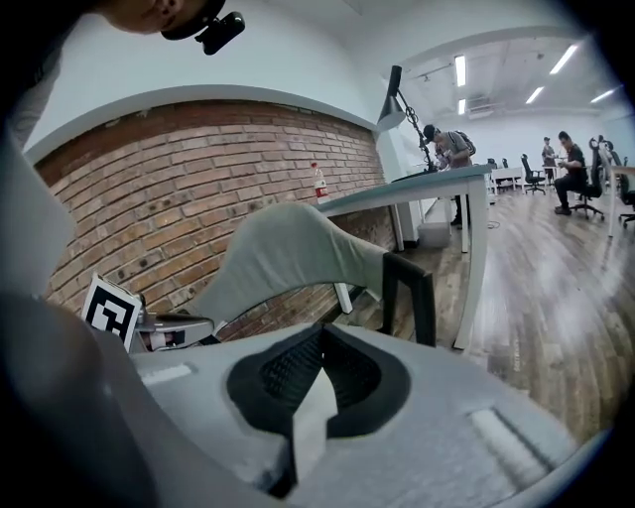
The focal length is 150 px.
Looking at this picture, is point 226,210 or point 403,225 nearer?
point 226,210

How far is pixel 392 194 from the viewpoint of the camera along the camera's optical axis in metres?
0.471

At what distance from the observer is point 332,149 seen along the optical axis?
995 millimetres

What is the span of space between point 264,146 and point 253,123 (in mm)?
150

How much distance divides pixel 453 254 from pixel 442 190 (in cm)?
131.5

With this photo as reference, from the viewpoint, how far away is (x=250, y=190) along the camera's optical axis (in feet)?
2.096

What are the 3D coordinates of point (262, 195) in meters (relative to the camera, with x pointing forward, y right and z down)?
(0.678, -0.275, -0.267)

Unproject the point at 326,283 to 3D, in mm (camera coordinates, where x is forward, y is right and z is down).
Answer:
(440, 23, 97)

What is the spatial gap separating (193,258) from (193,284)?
0.104 metres

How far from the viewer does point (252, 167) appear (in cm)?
63.7

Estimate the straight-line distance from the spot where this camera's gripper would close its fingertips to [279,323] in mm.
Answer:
742

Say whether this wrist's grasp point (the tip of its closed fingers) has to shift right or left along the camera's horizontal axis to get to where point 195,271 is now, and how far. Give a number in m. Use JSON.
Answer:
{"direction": "left", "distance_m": 0.484}

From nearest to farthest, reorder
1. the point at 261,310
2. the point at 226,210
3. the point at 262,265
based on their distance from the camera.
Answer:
the point at 262,265 < the point at 226,210 < the point at 261,310

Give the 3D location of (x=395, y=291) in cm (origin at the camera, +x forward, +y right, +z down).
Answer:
(26.5, 14.7, 7.8)

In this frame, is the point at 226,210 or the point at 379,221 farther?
the point at 379,221

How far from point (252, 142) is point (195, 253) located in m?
0.595

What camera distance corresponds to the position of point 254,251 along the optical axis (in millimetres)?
433

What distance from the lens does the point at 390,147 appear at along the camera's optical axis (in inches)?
53.47

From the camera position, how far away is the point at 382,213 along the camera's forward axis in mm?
1453

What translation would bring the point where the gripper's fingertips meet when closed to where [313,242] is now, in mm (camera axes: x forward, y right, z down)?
(313, -10, -76)

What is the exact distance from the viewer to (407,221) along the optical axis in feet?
5.166

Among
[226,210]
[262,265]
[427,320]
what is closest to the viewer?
[427,320]

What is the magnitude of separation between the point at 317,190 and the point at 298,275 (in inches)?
20.68

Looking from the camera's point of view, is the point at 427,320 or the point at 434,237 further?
the point at 434,237

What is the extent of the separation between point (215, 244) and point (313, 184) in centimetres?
63.9

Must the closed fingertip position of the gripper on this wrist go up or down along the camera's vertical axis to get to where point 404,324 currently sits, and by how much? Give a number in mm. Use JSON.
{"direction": "down", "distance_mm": 378}

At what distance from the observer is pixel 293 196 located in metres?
0.789
